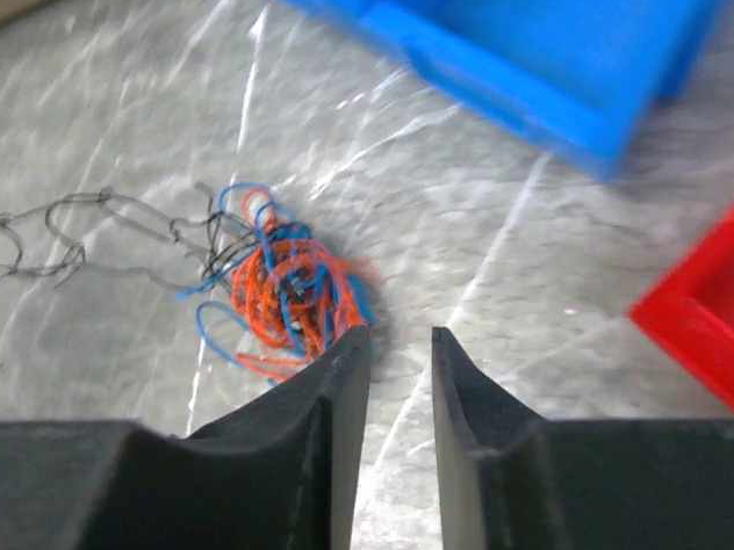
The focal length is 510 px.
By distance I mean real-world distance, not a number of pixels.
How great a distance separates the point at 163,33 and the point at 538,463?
418 mm

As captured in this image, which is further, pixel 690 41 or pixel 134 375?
pixel 134 375

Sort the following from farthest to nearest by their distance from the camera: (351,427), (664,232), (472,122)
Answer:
(472,122), (664,232), (351,427)

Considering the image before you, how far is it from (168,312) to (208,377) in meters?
0.052

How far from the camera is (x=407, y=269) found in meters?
0.274

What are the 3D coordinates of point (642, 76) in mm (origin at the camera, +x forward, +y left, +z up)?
(159, -92, 67)

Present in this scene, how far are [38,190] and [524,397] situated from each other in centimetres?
37.7

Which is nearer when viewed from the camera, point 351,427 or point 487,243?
point 351,427

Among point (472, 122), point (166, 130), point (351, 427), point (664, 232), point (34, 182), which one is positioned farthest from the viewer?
point (34, 182)

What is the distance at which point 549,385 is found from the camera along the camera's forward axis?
23.6cm

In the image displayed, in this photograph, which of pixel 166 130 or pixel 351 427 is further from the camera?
pixel 166 130

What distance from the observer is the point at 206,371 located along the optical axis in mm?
314

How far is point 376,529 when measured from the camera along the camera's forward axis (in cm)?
25.9

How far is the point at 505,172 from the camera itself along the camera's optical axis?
260 mm

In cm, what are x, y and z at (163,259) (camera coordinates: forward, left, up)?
(34.1, 13.1, 1.0)

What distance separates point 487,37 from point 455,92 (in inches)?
2.13

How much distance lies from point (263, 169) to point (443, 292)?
141 millimetres

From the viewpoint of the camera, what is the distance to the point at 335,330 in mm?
277

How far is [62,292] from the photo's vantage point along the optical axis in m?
0.372

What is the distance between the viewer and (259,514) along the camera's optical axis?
2.21 inches

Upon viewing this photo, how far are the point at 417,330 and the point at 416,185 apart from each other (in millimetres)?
80

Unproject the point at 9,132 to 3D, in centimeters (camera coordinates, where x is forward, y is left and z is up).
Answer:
(42.1, 27.9, 11.2)

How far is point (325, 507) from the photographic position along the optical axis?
88mm
